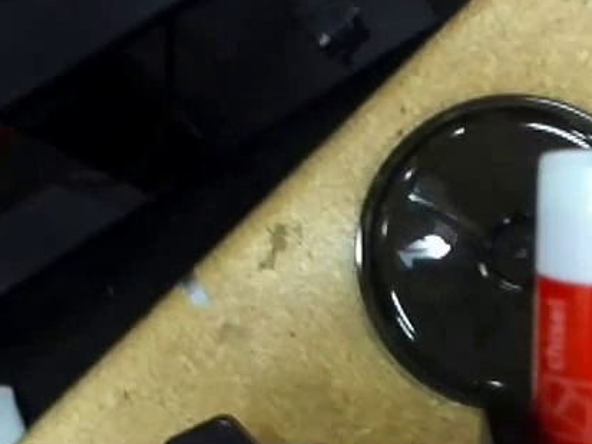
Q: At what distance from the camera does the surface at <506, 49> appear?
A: About 41.9 cm from the camera.
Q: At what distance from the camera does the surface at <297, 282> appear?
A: About 42.1 cm from the camera.
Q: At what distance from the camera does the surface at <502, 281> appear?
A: About 40.2 cm from the camera.
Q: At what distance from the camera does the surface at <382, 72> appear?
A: About 118.5 cm from the camera.
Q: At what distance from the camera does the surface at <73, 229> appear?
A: About 112.9 cm from the camera.
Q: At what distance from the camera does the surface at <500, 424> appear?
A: About 15.3 cm from the camera.
